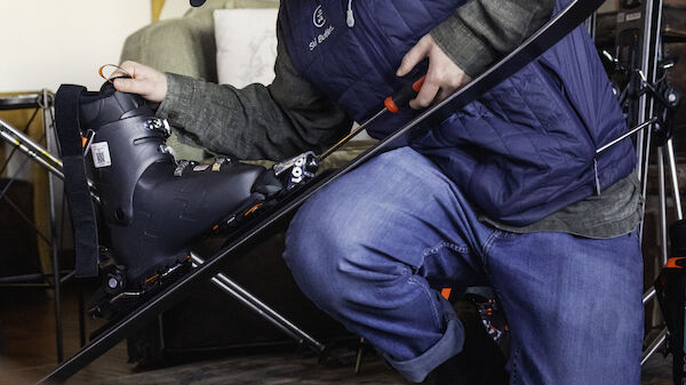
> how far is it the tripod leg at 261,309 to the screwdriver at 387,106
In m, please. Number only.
0.71
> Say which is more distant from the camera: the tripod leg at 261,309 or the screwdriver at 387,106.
tripod leg
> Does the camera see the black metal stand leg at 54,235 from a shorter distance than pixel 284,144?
Nope
